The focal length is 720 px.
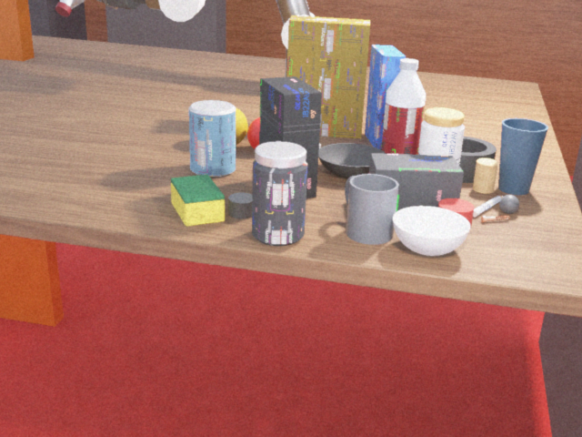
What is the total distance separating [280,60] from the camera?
198.6 cm

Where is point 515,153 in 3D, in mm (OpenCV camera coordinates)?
(352, -102, 1110)

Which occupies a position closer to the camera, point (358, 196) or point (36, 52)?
point (358, 196)

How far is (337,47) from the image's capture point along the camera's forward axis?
1.309 meters

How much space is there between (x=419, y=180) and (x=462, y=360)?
1.191m

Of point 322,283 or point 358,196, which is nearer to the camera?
point 358,196

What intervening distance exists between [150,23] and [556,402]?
184.7 centimetres

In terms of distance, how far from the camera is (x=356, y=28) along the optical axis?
1.292m

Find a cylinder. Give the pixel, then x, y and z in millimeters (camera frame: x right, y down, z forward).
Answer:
(485, 176), at (309, -67, 1129)

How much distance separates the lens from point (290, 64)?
1330 mm

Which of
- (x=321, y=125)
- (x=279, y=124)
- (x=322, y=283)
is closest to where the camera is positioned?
(x=279, y=124)

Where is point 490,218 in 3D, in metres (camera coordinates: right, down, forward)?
(0.292, -0.001, 1.038)

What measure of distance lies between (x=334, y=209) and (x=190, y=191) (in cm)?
21.4

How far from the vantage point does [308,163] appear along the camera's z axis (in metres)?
1.072

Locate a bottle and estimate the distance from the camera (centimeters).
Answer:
(404, 111), 119.8 centimeters

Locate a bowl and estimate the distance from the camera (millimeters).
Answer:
[346, 157], 1236 millimeters

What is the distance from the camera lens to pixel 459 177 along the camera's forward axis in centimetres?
103.5

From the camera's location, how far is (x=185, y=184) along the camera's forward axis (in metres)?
1.027

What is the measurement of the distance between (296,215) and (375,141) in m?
0.440

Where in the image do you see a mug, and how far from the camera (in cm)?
(371, 208), 93.9 cm

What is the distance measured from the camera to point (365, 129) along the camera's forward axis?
139.9cm
